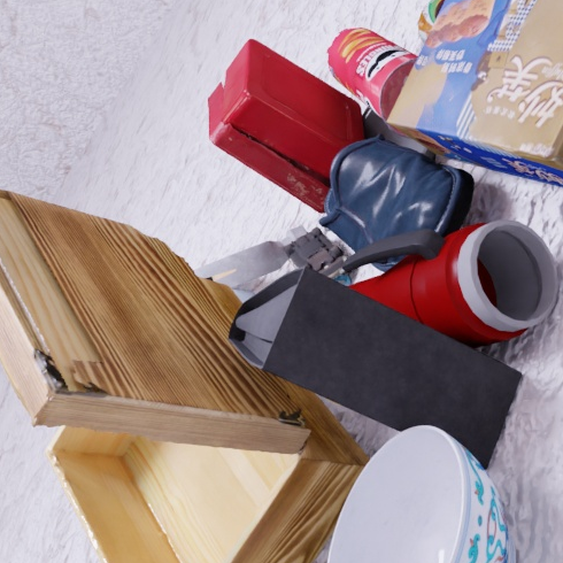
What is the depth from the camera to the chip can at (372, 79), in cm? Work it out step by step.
Edges: (328, 48), (402, 88)
Actual span across the view ≈ 8.4 cm
Span in the image = √((402 − 328)² + (88 − 48)²) = 84 px
Focal length ≈ 1050 px
Distance = focal length × actual span ÷ span in the image = 1050 × 8.4 ÷ 84 = 105.0 cm
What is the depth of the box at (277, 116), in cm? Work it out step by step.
Edges: (236, 55), (365, 137)
Actual span across the view ≈ 16.2 cm
Span in the image = √((365 − 236)² + (137 − 55)²) = 153 px
Distance = focal length × actual span ÷ span in the image = 1050 × 16.2 ÷ 153 = 111.2 cm
